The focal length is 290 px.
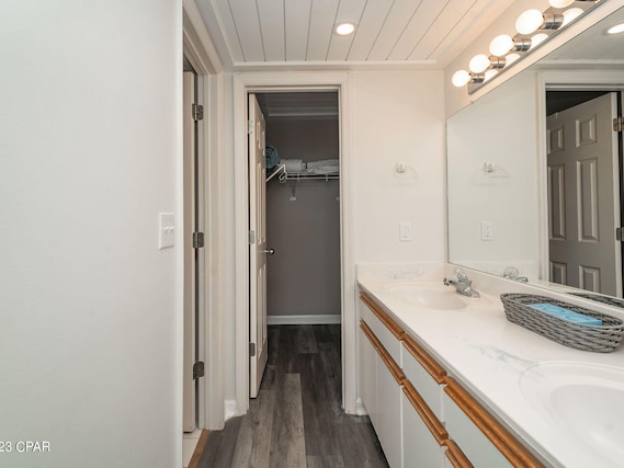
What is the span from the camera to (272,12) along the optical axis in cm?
139

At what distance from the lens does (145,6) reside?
34.2 inches

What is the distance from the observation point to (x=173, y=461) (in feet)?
3.38

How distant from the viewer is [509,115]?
4.59 feet

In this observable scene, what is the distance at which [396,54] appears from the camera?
1733 millimetres

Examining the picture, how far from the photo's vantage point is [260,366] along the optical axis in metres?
2.16

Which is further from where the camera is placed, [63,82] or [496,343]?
[496,343]

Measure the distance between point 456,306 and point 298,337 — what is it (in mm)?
2053

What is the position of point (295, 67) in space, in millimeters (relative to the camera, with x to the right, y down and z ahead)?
(-99, -1052, 1839)

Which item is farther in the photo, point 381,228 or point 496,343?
point 381,228

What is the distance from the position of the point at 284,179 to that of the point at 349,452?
8.35ft

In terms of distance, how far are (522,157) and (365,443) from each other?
66.0 inches

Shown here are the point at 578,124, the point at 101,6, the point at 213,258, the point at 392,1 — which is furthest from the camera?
the point at 213,258

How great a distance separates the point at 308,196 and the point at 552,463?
3.19 meters

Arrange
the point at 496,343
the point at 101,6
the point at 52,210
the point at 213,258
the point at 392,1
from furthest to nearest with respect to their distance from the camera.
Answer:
the point at 213,258 > the point at 392,1 > the point at 496,343 > the point at 101,6 > the point at 52,210

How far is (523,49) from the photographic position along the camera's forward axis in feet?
4.01

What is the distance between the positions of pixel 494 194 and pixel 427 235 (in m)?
0.47

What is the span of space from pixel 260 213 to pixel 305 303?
5.72 ft

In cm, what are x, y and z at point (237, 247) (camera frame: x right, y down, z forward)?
(-47, 8, 188)

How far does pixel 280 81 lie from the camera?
188 centimetres

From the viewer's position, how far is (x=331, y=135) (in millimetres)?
3476

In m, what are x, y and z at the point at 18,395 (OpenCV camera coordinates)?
(-0.48, 0.26, 0.49)

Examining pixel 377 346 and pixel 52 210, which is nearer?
pixel 52 210
